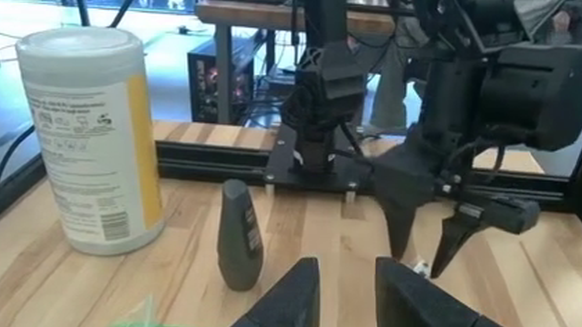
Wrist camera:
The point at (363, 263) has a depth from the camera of 48.4 cm.
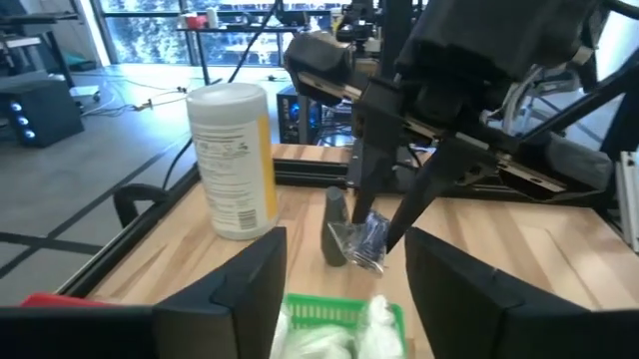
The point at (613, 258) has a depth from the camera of 44.8 cm.
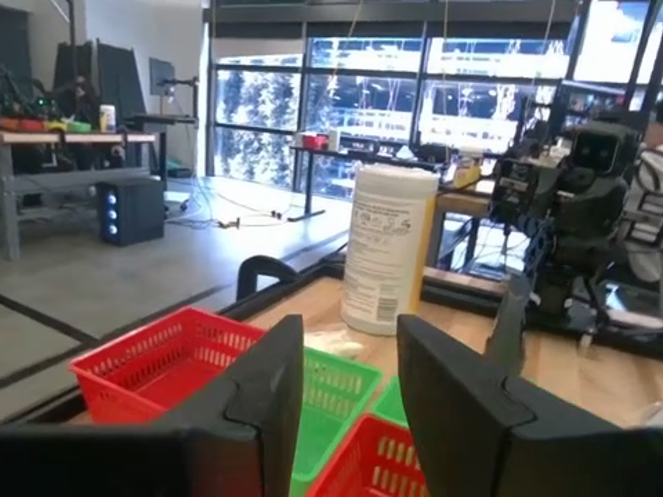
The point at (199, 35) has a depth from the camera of 520.0 cm.
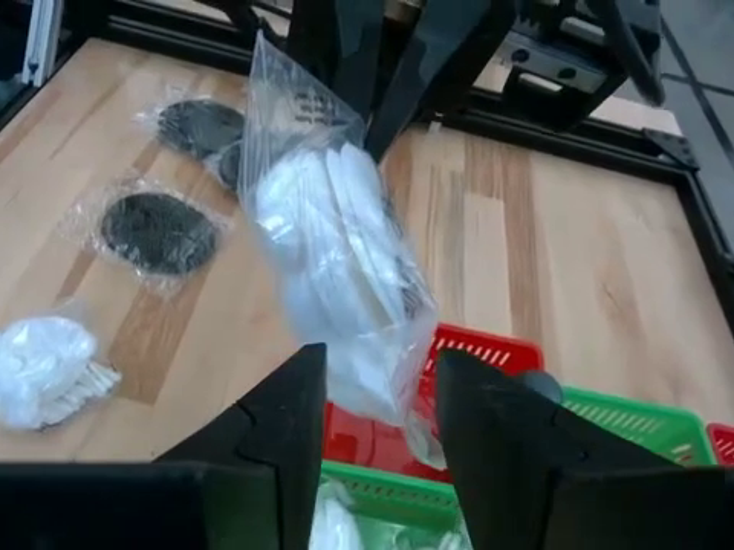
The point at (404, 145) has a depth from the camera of 55.4 cm.
